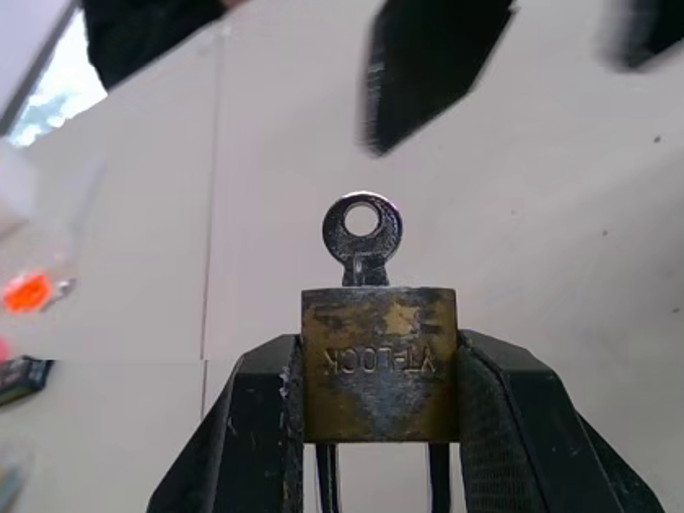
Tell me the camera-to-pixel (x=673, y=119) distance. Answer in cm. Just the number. 27.6
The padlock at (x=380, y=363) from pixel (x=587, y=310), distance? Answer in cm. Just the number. 16.1
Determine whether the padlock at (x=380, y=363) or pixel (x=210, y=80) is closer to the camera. padlock at (x=380, y=363)
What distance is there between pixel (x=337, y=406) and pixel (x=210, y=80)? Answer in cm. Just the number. 51.3
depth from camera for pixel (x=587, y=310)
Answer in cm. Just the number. 23.4
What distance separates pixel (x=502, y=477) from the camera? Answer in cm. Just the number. 7.1
